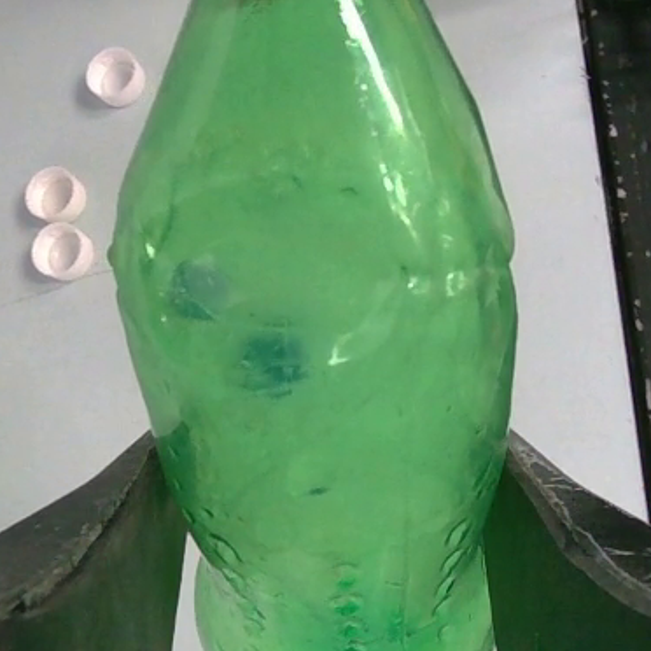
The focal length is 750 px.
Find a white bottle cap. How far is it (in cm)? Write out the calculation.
Location: (62, 254)
Edge pixels: (55, 279), (72, 225)
Size in the image = √((72 − 55)² + (279 − 225)²) = 57 px
Physical size ≈ 3.2 cm
Distance = focal length × physical size / size in the image = 750 × 3.2 / 57 = 42.1 cm
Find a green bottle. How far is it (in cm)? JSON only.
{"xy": [314, 245], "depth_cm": 8.3}
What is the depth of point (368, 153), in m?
0.082
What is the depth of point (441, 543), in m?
0.109
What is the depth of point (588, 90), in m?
0.385
